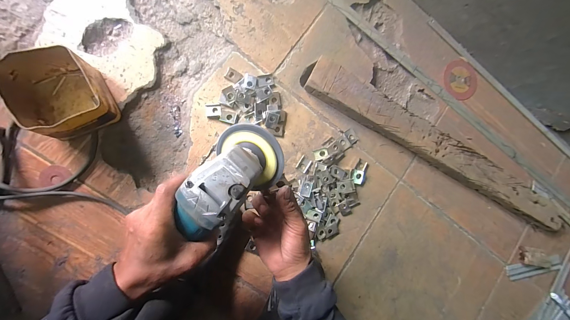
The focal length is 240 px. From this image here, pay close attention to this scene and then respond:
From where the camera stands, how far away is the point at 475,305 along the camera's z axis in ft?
2.21

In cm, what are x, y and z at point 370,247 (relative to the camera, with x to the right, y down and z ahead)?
(20.8, 21.5, 59.6)

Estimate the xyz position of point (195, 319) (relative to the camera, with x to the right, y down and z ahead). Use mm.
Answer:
(-191, 340, 520)

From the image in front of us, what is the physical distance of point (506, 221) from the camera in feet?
2.29

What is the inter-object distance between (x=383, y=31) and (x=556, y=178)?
70.4 centimetres

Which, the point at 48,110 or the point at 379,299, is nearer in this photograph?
the point at 48,110

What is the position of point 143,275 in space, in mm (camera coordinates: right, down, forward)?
(-153, 125, 263)

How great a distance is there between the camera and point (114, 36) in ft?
1.62

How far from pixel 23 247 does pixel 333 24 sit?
0.78 meters

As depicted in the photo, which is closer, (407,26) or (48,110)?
(48,110)

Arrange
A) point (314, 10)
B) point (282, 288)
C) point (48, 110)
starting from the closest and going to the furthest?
1. point (282, 288)
2. point (48, 110)
3. point (314, 10)

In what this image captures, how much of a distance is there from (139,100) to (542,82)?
96.6 cm

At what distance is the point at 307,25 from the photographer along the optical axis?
56.9 centimetres

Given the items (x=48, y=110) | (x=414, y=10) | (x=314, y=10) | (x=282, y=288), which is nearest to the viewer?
(x=282, y=288)

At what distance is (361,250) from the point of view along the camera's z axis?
590 mm

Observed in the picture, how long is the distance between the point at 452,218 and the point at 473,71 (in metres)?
0.41

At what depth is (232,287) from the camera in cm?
52.9

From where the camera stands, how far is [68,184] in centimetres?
46.4

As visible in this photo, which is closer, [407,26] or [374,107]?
[374,107]

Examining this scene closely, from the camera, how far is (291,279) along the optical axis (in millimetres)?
324

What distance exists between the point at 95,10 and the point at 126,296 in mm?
529

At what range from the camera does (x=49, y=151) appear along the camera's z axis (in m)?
0.46

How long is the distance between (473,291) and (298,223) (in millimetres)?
666
